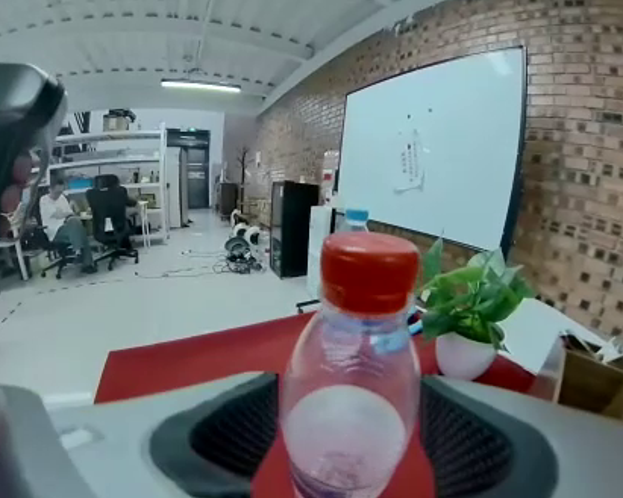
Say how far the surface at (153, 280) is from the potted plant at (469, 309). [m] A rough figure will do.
Approximately 3.00m.

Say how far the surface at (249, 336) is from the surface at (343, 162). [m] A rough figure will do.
Approximately 1.50m.

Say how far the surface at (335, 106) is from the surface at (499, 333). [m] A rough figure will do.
Approximately 2.48m.

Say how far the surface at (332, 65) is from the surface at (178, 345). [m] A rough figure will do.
Approximately 2.84m.

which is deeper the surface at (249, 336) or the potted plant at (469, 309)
The surface at (249, 336).

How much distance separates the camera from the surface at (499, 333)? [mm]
Approximately 237mm.

